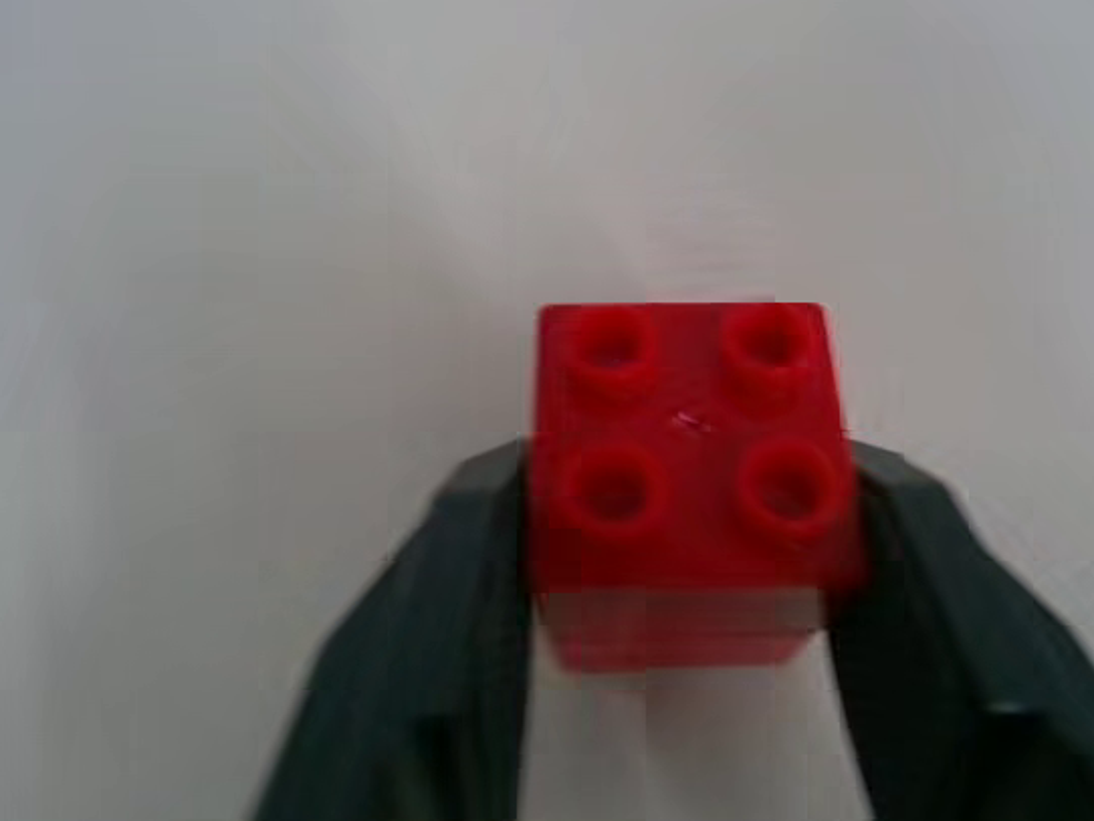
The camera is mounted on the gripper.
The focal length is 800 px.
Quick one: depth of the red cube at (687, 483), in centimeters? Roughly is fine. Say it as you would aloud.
eight centimetres
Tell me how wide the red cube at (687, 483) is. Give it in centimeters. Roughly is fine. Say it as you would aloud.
three centimetres
